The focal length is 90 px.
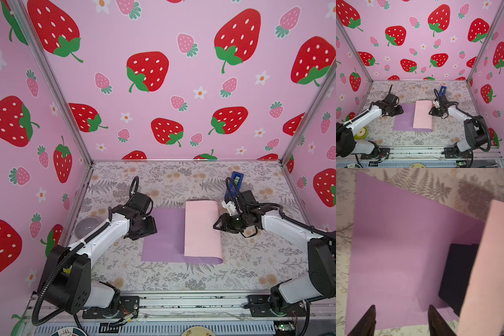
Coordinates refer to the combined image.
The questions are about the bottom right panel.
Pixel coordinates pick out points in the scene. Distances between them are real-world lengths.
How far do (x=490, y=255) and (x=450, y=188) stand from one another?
14.6 centimetres

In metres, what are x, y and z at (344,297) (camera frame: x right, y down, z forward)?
(-0.135, 0.075, 0.143)

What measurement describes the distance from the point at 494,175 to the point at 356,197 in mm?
319

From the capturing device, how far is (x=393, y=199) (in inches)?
6.43

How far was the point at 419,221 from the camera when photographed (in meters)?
0.193

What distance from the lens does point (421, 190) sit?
0.611ft

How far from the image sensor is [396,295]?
0.192 metres

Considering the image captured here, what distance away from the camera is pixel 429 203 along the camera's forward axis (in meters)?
0.199

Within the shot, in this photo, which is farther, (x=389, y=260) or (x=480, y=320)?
(x=480, y=320)

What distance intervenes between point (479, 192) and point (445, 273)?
0.196m

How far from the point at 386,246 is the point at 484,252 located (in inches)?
6.40

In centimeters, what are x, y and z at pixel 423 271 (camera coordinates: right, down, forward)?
(0.7, 4.2, 21.6)

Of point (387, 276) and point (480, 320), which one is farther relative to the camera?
point (480, 320)

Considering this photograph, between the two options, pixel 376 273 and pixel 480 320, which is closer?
pixel 376 273

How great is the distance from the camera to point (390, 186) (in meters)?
0.158

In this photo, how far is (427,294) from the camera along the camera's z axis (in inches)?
9.09

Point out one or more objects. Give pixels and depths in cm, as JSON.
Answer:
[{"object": "gift box", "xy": [458, 275], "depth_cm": 20.9}]

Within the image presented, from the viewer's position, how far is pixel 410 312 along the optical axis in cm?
21.5
